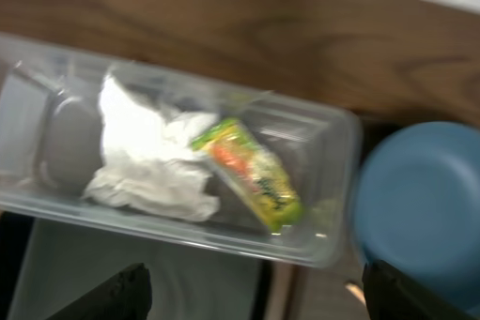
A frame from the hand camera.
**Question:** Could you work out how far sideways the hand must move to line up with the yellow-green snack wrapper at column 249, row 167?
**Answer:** left by 0.5 cm

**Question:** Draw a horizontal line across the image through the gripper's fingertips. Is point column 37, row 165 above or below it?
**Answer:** above

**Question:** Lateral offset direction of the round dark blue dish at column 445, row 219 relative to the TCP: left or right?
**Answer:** right

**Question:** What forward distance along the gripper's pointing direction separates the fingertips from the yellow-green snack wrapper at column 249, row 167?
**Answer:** around 22.5 cm

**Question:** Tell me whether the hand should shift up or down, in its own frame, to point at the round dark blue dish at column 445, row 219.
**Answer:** down

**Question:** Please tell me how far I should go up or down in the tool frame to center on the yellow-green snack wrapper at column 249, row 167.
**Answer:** down by 7.0 cm

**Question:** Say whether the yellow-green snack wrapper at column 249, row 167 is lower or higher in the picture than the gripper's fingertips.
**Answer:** higher

